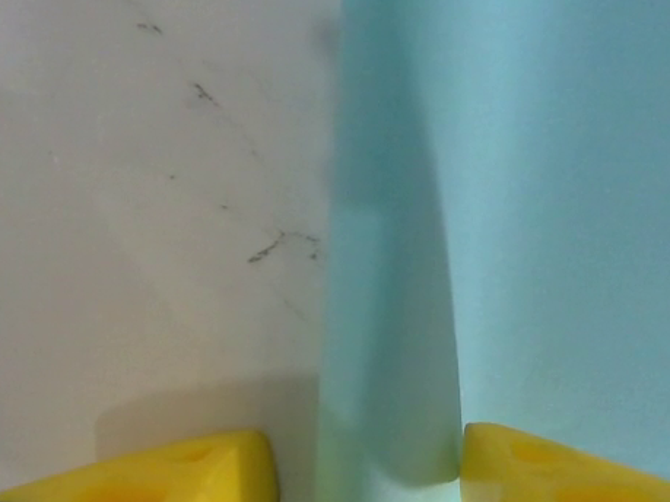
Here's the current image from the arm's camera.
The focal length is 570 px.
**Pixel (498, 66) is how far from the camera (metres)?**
0.083 m

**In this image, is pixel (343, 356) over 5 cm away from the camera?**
yes

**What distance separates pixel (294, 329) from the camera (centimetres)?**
8.5 cm

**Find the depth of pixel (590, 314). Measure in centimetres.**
9.5 cm

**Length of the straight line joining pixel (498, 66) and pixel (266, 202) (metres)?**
0.039 m

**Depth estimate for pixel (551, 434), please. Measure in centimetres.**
9.8 cm

